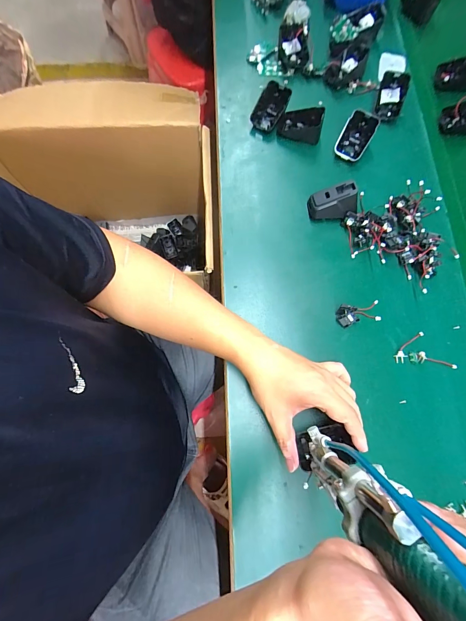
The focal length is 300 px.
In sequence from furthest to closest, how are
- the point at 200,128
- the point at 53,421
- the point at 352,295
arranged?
the point at 200,128 → the point at 352,295 → the point at 53,421

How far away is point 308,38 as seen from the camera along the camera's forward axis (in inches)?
19.60

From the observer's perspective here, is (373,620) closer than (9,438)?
Yes

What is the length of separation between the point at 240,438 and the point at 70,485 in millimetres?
204

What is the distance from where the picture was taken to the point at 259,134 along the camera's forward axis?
492mm

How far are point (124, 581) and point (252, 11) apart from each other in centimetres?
98.4

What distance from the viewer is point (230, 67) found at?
535 millimetres

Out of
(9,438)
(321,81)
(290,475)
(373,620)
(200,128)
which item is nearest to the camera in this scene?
(373,620)

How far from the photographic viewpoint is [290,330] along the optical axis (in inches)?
16.15

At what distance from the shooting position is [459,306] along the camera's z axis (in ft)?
1.355

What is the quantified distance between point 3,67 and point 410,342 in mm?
1254

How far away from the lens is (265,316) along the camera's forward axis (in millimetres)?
414

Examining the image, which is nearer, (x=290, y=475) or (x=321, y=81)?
(x=290, y=475)

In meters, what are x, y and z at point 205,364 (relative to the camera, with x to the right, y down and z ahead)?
(-0.051, 0.100, 0.551)

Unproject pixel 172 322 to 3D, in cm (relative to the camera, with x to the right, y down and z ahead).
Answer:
(-7.3, 1.5, 35.8)

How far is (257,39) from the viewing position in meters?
0.536

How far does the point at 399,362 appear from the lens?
1.295 ft

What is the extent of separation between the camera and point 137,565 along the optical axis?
440mm

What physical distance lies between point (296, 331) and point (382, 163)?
1.025 ft

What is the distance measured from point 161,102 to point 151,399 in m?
0.659

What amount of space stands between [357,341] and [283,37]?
1.719 feet

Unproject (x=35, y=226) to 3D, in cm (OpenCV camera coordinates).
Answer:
(-16.9, -7.3, 25.6)

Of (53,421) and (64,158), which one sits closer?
(53,421)
